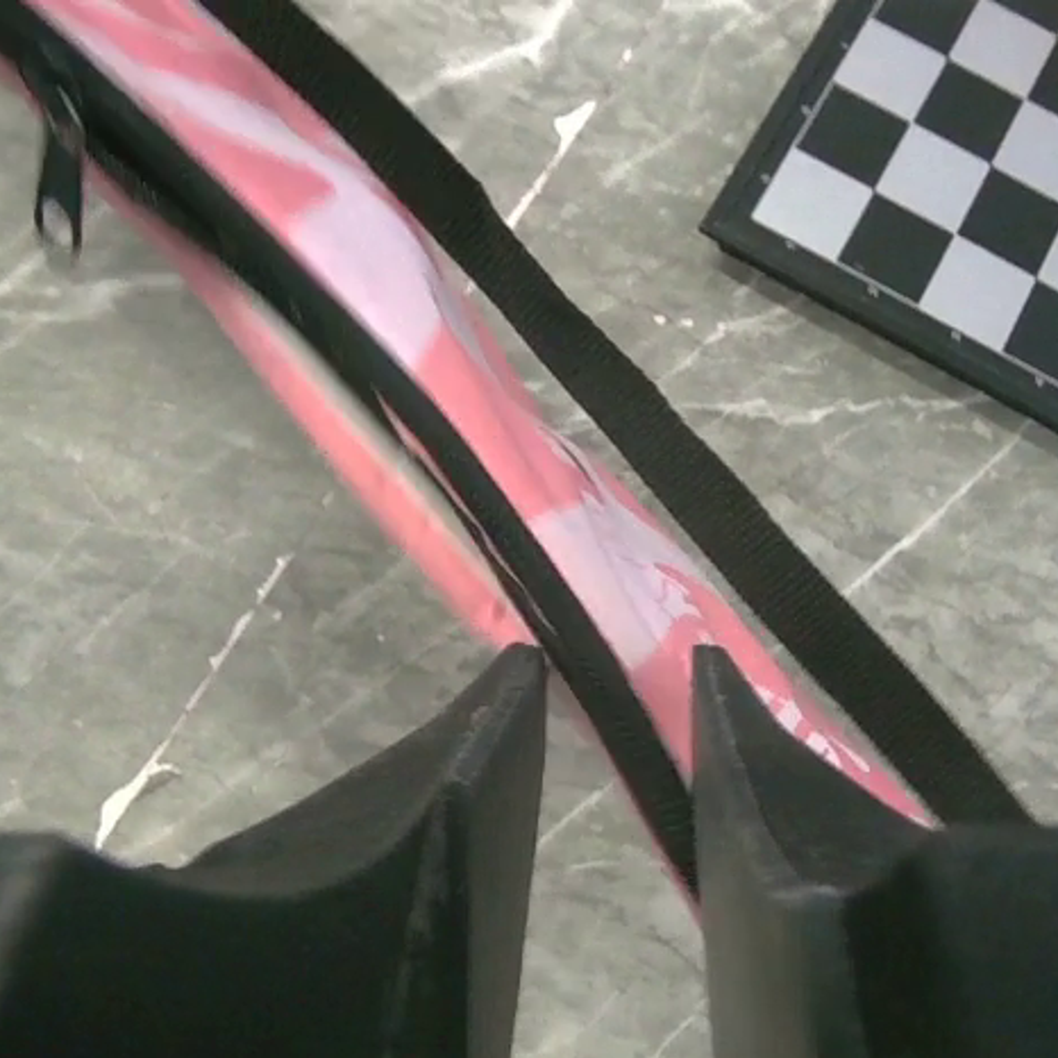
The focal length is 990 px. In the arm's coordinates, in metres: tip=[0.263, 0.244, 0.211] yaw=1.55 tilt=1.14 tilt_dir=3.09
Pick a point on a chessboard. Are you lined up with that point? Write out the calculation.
Chessboard: at (1018, 175)
Spot straight below the gripper: (599, 745)
Error right in the picture ≈ 0.162 m
Error up in the picture ≈ 0.219 m
Picture right, in the arm's axes = (cos(yaw), sin(yaw)) = (cos(1.55), sin(1.55)) = (0.021, 1.000)
Picture up, in the arm's axes = (-sin(yaw), cos(yaw)) = (-1.000, 0.021)
Move = error right * picture right + error up * picture up = 0.162 * (0.021, 1.000) + 0.219 * (-1.000, 0.021) = (-0.216, 0.167) m
Goal = tip + move = (0.263, 0.244) + (-0.216, 0.167) = (0.047, 0.411) m
Length of the move = sqrt((-0.216)^2 + 0.167^2) = 0.273 m
Lined up (within 0.02 m)? 0.273 >= 0.02, so no
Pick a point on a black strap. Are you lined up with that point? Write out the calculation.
Black strap: at (784, 589)
Spot straight below the gripper: (599, 745)
Error right in the picture ≈ 0.066 m
Error up in the picture ≈ 0.055 m
Picture right, in the arm's axes = (cos(yaw), sin(yaw)) = (cos(1.55), sin(1.55)) = (0.021, 1.000)
Picture up, in the arm's axes = (-sin(yaw), cos(yaw)) = (-1.000, 0.021)
Move = error right * picture right + error up * picture up = 0.066 * (0.021, 1.000) + 0.055 * (-1.000, 0.021) = (-0.054, 0.067) m
Goal = tip + move = (0.263, 0.244) + (-0.054, 0.067) = (0.209, 0.311) m
Length of the move = sqrt((-0.054)^2 + 0.067^2) = 0.086 m
Lined up (within 0.02 m)? 0.086 >= 0.02, so no
